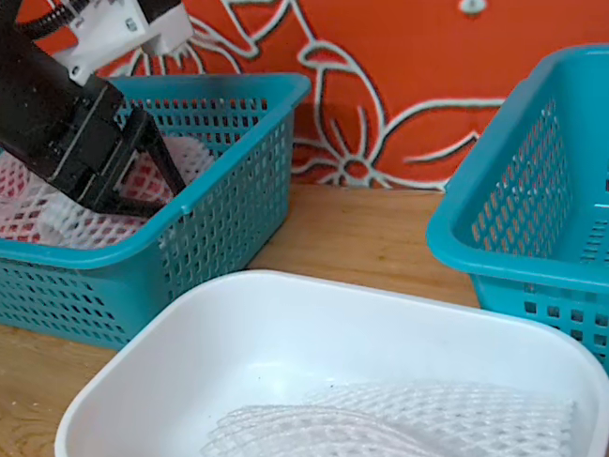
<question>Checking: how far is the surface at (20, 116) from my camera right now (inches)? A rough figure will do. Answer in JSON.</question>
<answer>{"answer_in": 15}</answer>
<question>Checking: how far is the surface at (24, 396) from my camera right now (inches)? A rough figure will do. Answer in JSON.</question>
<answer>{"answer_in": 18}</answer>
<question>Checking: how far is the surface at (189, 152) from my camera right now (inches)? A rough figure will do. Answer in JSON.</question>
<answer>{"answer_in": 20}</answer>
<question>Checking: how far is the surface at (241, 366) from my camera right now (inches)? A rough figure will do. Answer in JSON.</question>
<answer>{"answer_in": 16}</answer>
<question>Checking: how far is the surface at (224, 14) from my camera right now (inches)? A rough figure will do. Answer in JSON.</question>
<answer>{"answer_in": 25}</answer>
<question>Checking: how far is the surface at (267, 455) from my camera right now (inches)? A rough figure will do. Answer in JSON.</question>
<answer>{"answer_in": 10}</answer>
